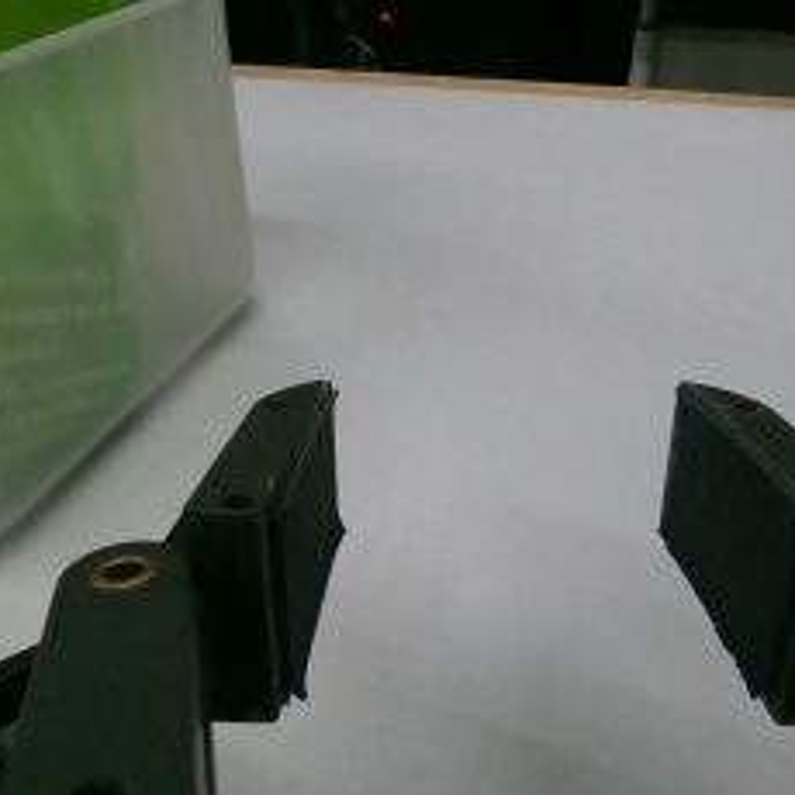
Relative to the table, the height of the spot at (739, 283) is 0 cm.
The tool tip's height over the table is 5 cm.
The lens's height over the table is 13 cm.
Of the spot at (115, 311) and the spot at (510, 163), the spot at (115, 311) is higher.
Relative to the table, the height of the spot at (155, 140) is 6 cm.
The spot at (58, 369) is 3 cm above the table.
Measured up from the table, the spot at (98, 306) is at 4 cm.
